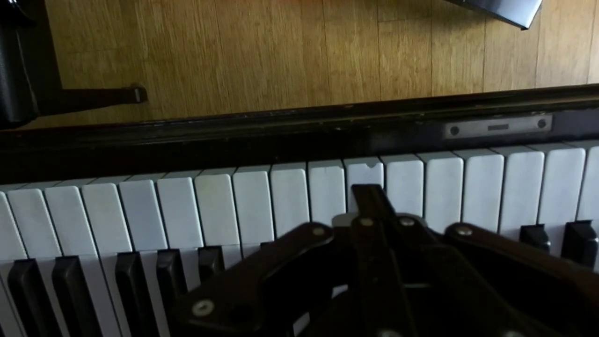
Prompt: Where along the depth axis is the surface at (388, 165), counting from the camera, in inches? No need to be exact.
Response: 8 inches

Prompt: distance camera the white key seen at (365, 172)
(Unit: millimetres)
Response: 207 millimetres

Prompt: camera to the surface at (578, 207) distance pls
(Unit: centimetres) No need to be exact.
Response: 21 centimetres

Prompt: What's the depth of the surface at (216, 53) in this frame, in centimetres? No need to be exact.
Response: 91 centimetres

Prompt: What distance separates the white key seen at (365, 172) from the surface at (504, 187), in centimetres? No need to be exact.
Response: 9 centimetres

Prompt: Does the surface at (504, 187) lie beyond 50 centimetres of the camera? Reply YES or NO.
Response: NO

